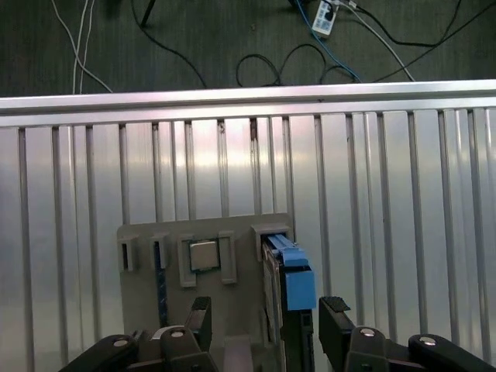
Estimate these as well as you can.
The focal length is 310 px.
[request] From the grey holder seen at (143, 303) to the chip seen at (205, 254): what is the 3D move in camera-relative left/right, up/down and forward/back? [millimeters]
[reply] 73 to the right; 59 up; 4 back
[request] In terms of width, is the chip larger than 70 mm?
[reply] Nope
